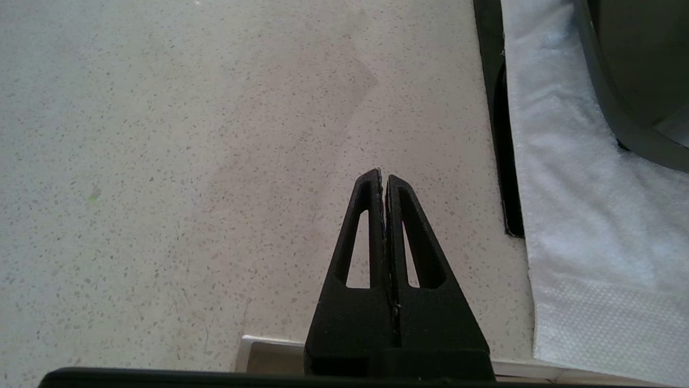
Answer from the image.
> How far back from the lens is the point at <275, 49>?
about 0.405 m
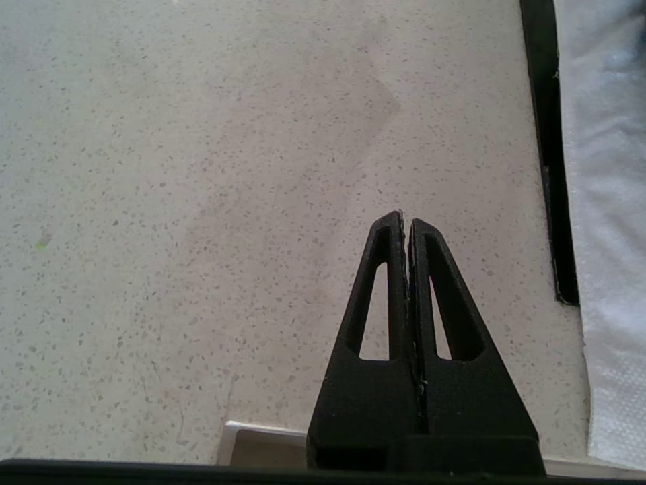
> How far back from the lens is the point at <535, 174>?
about 0.344 m
